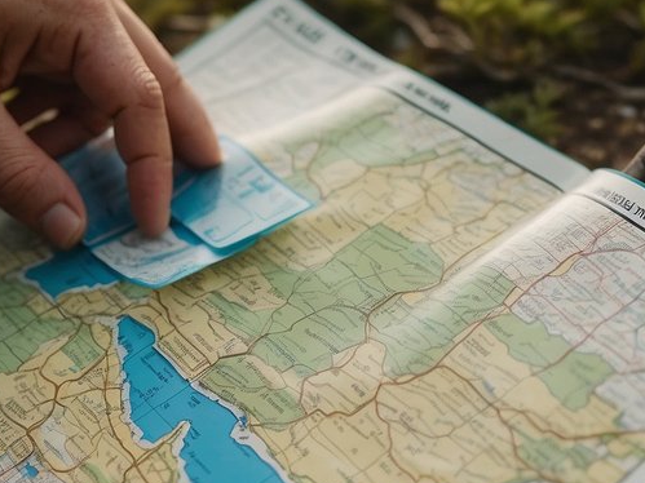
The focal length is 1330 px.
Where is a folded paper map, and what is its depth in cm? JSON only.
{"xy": [264, 406], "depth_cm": 48.2}
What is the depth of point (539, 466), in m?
0.45
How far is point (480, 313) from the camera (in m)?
0.48
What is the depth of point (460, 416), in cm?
46.2
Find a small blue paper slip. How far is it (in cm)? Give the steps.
Location: (195, 213)
Edge pixels: (85, 213), (312, 204)
Size in the image = sqrt((312 - 85)**2 + (213 - 204)**2) = 227 px
Actual size ~ 9.3 cm
Distance = focal length * actual size / size in the image = 1330 * 9.3 / 227 = 54.5 cm
